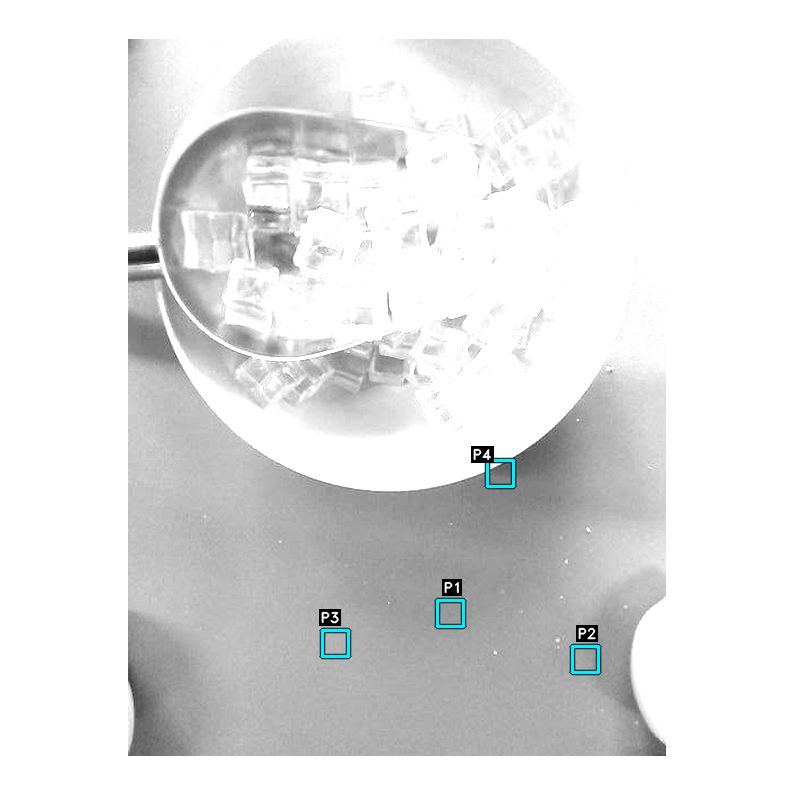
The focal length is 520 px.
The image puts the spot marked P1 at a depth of 328 mm.
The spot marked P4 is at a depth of 318 mm.
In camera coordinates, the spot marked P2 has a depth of 325 mm.
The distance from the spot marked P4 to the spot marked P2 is 131 mm.
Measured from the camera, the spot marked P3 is 334 mm away.
